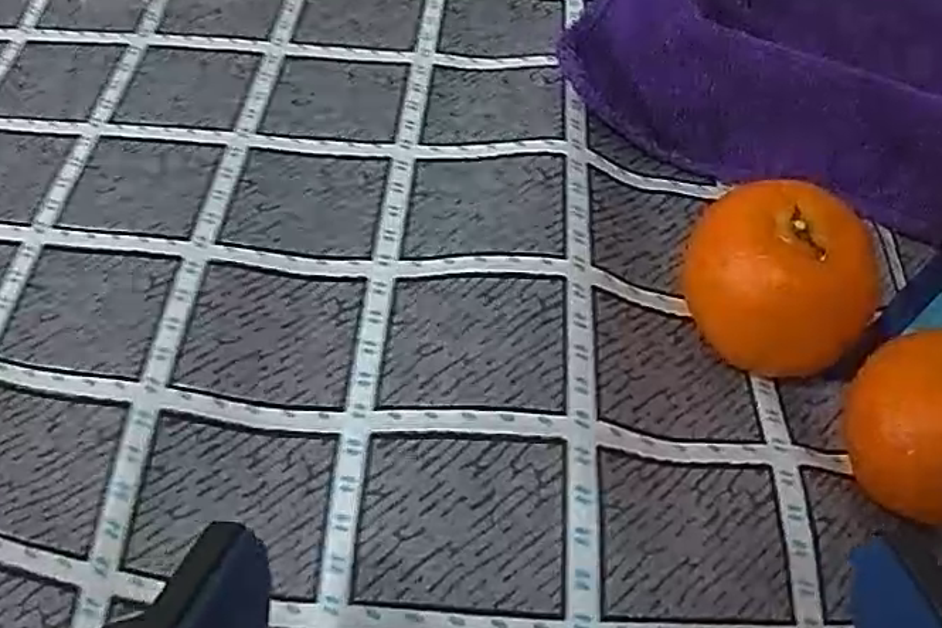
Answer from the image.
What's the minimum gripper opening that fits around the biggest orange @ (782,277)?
4.2 centimetres
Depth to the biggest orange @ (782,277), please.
16.5 centimetres
